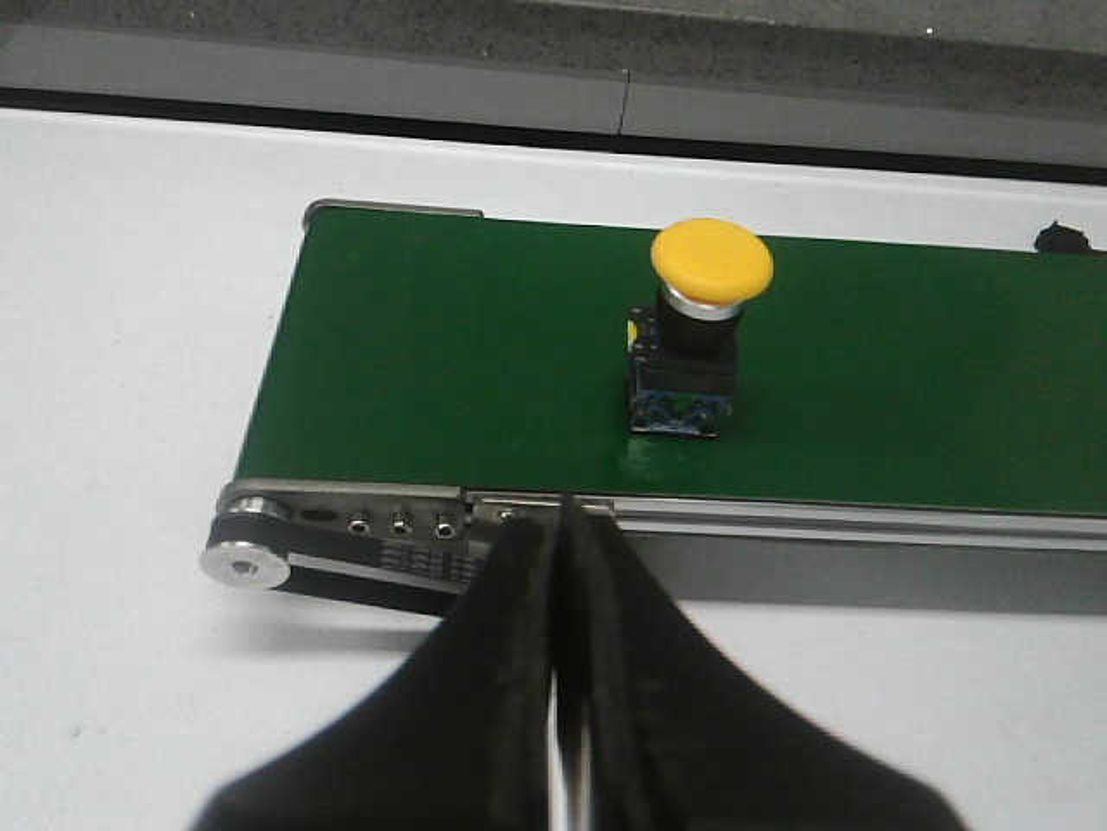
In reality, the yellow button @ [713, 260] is 4 centimetres wide.
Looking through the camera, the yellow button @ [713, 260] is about 27 centimetres away.
